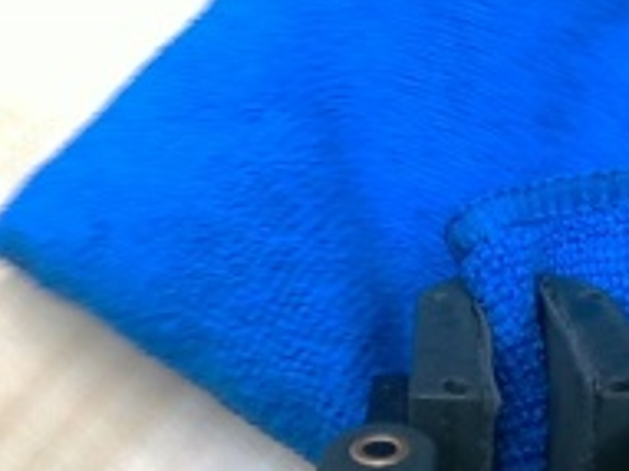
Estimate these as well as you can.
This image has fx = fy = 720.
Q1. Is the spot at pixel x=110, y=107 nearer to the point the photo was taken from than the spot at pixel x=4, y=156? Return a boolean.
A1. True

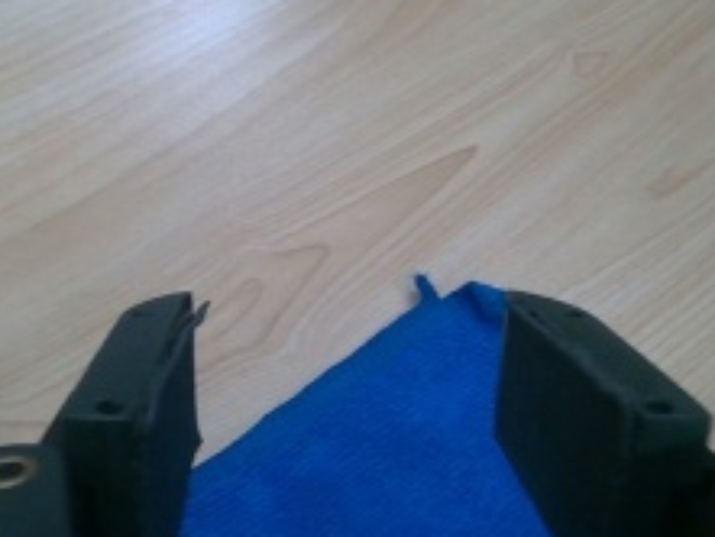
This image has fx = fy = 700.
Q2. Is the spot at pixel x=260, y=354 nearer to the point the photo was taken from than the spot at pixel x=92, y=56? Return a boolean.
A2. True

